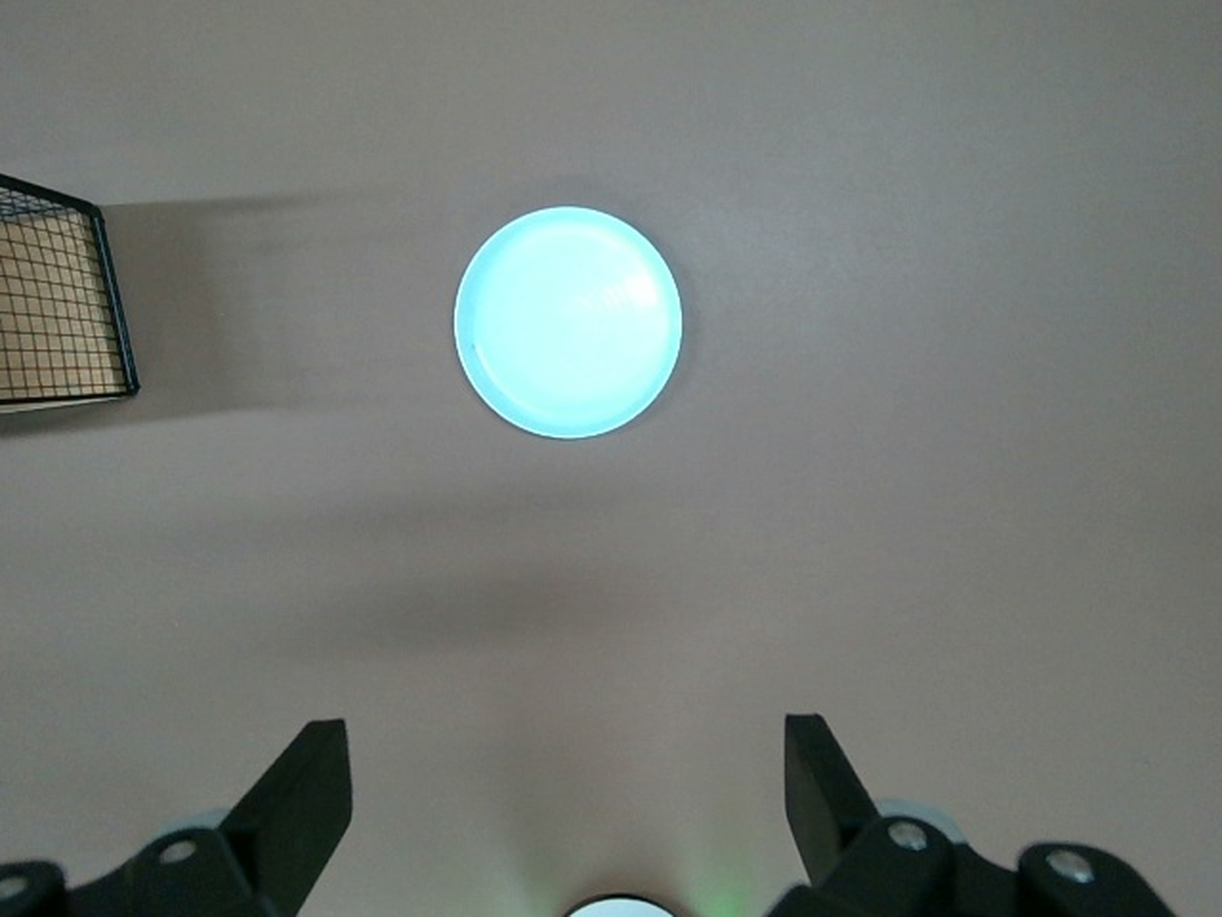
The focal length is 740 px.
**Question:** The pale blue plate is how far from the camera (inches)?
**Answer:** 24.1

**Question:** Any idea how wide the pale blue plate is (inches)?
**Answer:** 7.4

